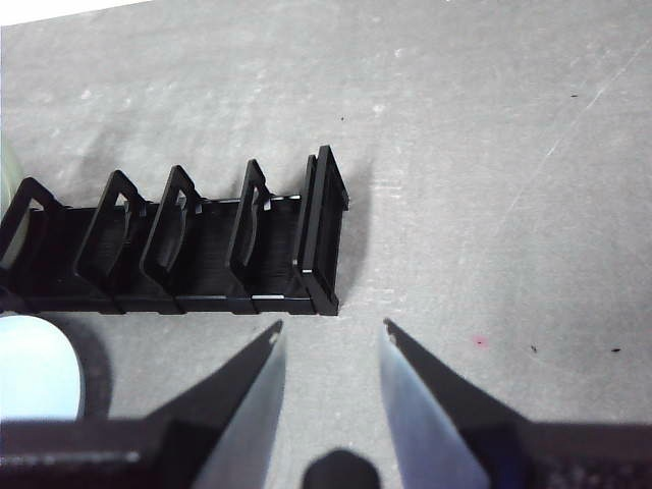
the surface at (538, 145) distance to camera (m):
0.414
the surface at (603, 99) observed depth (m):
0.421
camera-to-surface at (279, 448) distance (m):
0.337
